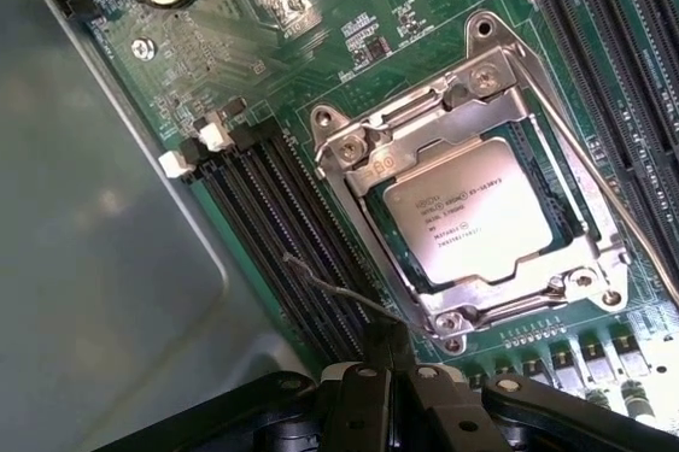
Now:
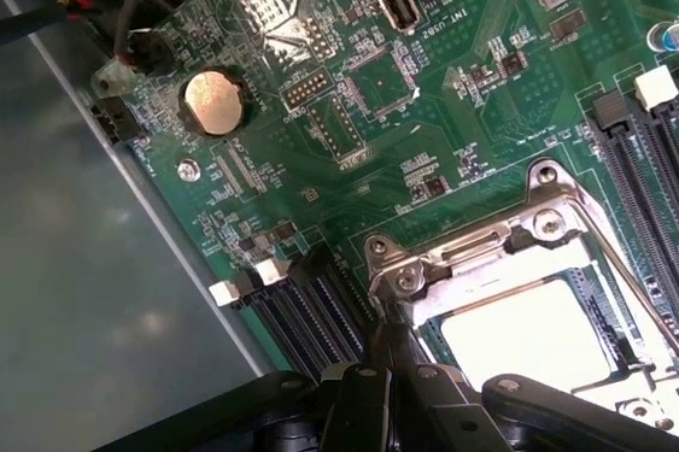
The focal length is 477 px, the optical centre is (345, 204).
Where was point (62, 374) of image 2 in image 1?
out of view
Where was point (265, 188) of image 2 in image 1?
[216, 63]
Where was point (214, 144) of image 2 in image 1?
[165, 18]
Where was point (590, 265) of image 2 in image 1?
[527, 119]
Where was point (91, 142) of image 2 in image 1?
[49, 21]
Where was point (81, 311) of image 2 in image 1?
[24, 158]
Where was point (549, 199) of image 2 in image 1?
[485, 51]
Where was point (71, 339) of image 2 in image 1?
[11, 179]
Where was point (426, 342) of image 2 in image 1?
[374, 219]
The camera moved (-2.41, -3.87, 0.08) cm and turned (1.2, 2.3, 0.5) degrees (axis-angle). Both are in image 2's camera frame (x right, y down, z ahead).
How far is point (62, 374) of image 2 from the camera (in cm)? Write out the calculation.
Same point in image 1: out of view, so can't triangulate
Depth by eye ≈ 11.8 cm
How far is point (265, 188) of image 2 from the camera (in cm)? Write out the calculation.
Same point in image 1: (216, 63)
Lens distortion: small
With the camera's turn undone = (216, 63) rotated by (-1.2, -2.3, -0.5) degrees = (195, 73)
Parallax in y = 73 - 188 = -115 px
Pixels from centre = 73 - 204 = -131 px
Depth = (focal length * move down - pixels from centre * move ahead) / parallax = (477 * (-3.87) - (-131) * 0.08) / (-115) = (-1845.99 - (-10.48)) / (-115) = -1835.51 / (-115) = 16.0 cm
